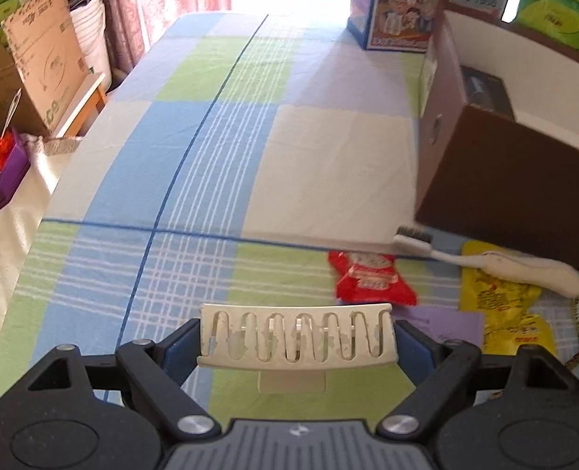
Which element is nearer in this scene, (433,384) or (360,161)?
(433,384)

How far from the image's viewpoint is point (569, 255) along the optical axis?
234 millimetres

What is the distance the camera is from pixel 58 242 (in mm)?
258

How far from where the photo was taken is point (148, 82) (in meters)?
0.384

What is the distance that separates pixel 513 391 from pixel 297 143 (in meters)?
0.290

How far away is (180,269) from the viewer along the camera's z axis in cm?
24.9

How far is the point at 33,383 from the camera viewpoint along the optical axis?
2.65 inches

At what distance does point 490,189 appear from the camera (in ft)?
0.704

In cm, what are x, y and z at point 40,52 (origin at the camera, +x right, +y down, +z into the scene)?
(-72.9, -53.2, 71.7)

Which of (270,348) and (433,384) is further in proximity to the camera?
(270,348)

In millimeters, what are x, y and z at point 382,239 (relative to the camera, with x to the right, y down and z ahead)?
(72, 3, 265)

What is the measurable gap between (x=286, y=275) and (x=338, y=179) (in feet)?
0.333

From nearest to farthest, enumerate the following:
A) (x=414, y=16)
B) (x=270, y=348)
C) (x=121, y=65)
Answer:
(x=270, y=348)
(x=414, y=16)
(x=121, y=65)

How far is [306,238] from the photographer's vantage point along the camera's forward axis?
0.868ft

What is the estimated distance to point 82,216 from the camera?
0.898ft

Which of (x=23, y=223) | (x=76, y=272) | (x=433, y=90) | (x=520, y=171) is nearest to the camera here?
(x=520, y=171)

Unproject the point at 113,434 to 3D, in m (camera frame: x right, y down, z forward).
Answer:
(-0.034, 0.038, 0.052)

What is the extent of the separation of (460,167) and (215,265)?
0.186 metres

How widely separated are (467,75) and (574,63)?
158 mm

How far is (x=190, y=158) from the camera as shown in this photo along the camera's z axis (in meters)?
0.310

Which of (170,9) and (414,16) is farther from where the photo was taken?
(170,9)

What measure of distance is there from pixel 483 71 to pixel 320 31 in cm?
25.0

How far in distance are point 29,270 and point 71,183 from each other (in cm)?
9.7
